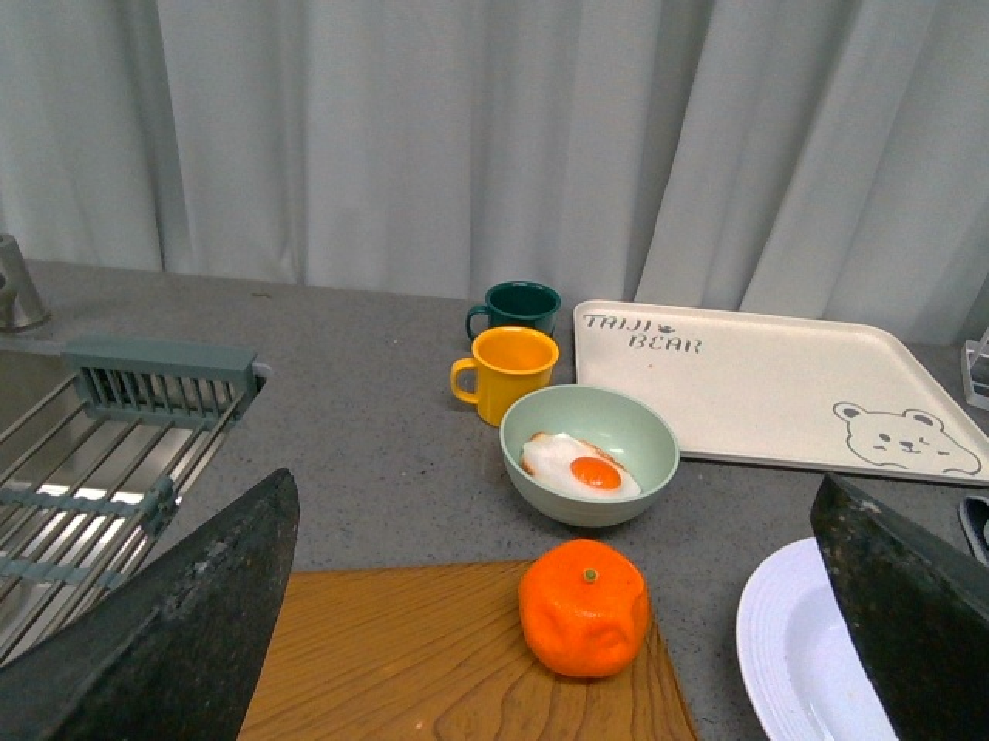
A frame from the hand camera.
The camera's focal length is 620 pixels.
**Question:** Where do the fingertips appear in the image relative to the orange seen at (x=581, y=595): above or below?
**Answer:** Above.

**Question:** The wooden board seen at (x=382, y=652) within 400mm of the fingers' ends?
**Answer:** Yes.

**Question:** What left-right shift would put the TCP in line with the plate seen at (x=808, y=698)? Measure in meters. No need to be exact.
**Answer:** Right: 0.17m.

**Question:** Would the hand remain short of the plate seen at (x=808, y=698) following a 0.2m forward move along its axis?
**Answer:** No.

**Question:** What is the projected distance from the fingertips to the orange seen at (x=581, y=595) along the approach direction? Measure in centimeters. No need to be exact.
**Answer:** About 15cm.

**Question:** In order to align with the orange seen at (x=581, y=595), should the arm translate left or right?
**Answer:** Right.

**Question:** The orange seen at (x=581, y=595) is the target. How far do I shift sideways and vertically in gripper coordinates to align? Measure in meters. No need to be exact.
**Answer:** Right: 0.04m and down: 0.20m.

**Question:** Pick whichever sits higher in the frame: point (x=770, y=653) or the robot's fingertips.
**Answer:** The robot's fingertips.

